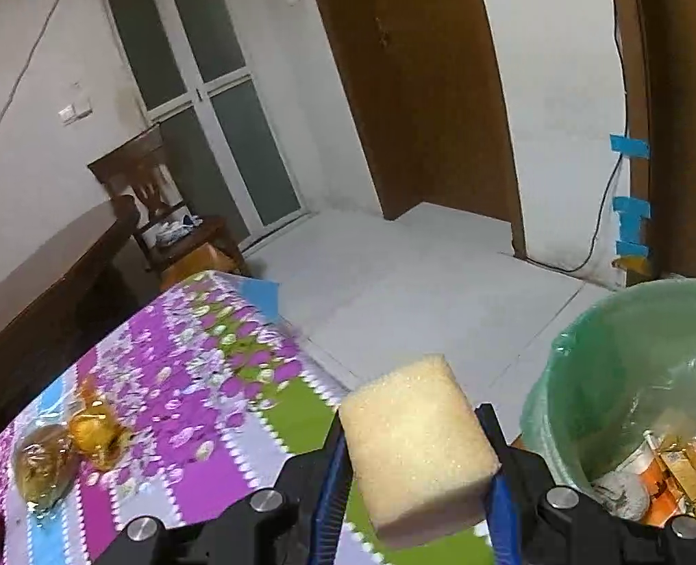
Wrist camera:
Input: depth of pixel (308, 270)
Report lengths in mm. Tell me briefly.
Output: The range from the camera to pixel (308, 270) is 2083 millimeters.
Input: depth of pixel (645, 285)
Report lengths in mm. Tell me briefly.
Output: The range from the camera to pixel (645, 285) is 272 millimeters.
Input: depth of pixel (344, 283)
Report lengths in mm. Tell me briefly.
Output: The range from the camera to pixel (344, 283) is 1866 millimeters.
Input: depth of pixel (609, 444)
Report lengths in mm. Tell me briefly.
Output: The range from the camera to pixel (609, 444) is 316 millimeters.
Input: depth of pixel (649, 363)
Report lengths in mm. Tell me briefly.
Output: The range from the camera to pixel (649, 363) is 297 millimeters.
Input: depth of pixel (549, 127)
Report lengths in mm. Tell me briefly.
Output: The range from the camera to pixel (549, 127) is 1147 millimeters.
